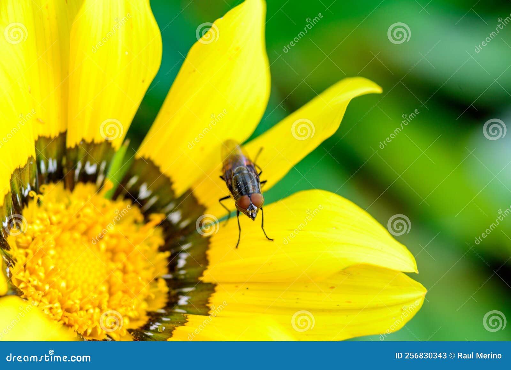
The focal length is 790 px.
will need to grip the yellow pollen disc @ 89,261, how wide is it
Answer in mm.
Roughly 19 millimetres.
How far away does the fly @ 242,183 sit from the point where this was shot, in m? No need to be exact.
0.09 metres from the camera.
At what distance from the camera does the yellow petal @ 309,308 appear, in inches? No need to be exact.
It's roughly 4 inches from the lens.
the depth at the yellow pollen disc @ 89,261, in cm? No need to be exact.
Its depth is about 9 centimetres.
